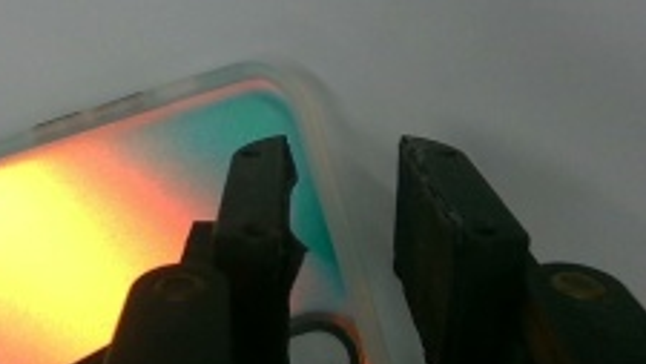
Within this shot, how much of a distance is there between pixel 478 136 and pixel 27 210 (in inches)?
3.69

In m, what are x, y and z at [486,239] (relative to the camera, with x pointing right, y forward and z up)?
(0.019, 0.073, -0.006)

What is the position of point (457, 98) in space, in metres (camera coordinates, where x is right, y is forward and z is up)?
(0.027, 0.126, 0.017)

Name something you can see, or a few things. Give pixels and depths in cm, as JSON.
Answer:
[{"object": "phone case", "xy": [30, 239], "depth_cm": 12.7}]

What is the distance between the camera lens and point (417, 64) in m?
0.126

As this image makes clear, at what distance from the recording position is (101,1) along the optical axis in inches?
5.01

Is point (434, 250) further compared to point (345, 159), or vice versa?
point (345, 159)

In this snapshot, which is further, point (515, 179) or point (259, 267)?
point (515, 179)

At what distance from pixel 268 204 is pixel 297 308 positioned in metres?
0.051

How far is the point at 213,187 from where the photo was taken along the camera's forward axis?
0.415 feet

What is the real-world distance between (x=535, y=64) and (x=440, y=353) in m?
0.071

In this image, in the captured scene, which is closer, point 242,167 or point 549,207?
point 242,167

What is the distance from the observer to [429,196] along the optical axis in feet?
0.273

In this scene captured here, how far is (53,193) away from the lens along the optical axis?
0.417ft

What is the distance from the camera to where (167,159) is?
127mm

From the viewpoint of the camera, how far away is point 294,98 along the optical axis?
127mm

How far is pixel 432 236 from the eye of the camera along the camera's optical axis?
0.268ft
